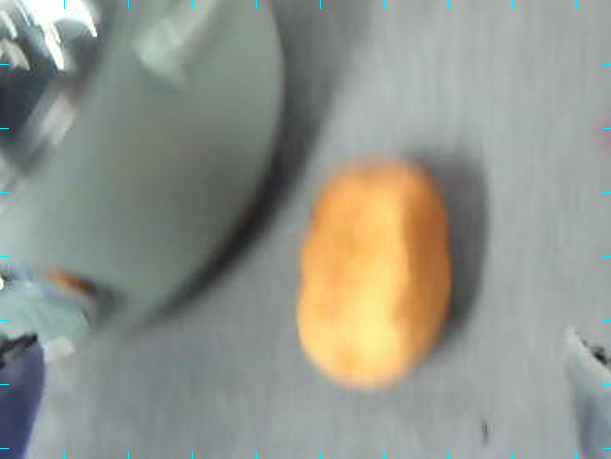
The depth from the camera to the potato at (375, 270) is 28.6 cm.
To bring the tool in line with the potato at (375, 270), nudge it right.
